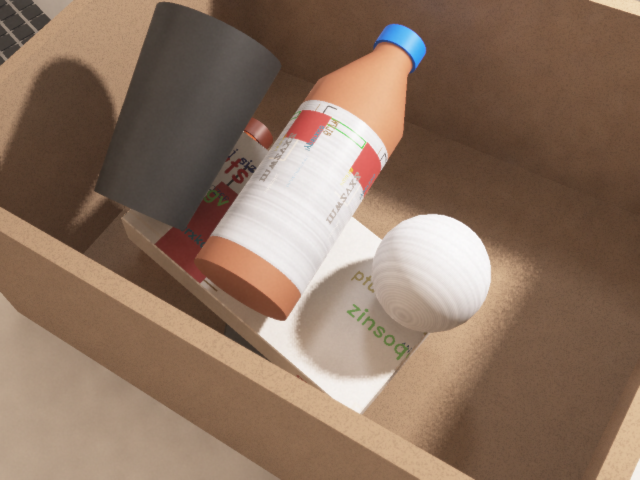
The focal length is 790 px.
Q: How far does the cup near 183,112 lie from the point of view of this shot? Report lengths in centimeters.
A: 43.0 centimeters
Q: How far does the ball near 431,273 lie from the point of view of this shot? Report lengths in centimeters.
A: 41.6 centimeters
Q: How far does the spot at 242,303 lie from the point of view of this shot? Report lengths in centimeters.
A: 46.9 centimeters
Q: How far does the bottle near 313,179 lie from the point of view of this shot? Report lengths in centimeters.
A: 43.1 centimeters
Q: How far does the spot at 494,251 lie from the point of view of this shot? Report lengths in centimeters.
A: 56.2 centimeters
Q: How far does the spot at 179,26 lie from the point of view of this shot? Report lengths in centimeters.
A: 42.9 centimeters
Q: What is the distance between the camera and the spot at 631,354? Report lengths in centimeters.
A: 51.0 centimeters
